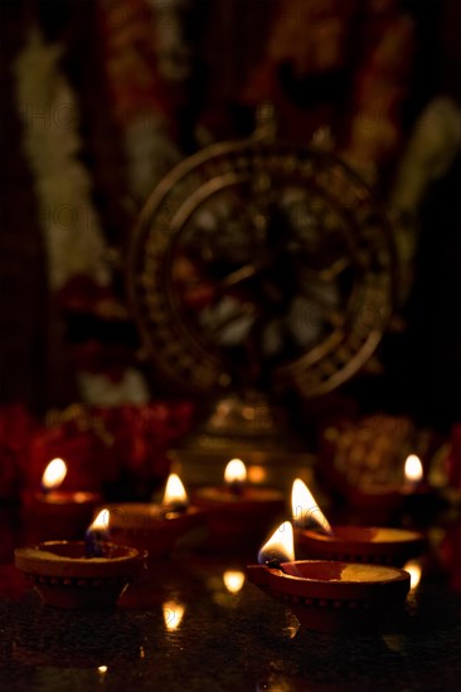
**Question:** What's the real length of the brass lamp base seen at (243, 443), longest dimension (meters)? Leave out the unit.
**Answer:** 0.099

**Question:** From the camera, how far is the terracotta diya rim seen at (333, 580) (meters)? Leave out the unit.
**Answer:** 0.760

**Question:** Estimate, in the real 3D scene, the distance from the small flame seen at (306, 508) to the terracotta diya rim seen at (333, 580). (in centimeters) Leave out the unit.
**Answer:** 9.9

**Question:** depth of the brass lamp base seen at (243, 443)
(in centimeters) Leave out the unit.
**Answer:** 116.1

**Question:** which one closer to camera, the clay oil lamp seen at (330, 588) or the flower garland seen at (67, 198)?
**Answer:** clay oil lamp

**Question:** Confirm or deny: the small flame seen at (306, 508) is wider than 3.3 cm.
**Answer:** no

